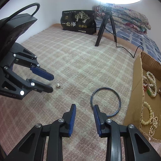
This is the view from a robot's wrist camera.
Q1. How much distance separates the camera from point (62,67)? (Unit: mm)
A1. 217 mm from the camera.

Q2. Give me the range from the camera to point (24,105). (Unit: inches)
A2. Approximately 5.9 in.

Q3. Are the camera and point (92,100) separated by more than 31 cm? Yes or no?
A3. No

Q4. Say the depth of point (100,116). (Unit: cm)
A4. That's 8.2 cm.

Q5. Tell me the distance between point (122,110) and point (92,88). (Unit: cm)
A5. Best guess: 8.7 cm.

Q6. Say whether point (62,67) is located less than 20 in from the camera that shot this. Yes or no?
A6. Yes

